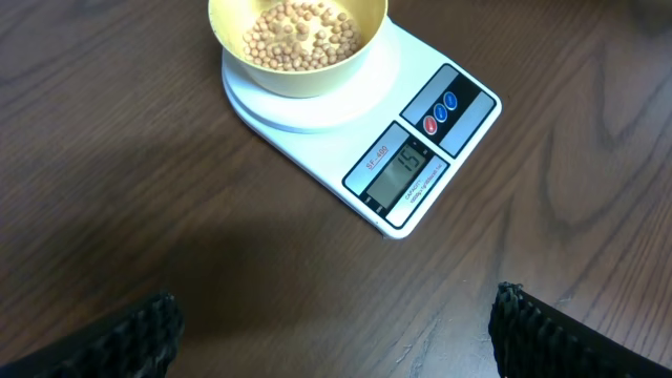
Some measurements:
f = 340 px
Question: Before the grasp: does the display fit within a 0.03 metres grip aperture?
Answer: Yes.

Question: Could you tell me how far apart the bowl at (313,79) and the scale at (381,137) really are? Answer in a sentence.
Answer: As the crow flies, the bowl at (313,79) to the scale at (381,137) is 0.072 metres.

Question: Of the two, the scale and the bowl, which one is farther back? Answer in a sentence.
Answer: Measured from the camera, the farther of the scale and the bowl is the scale.

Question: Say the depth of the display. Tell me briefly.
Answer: The display is at a depth of 0.256 metres.

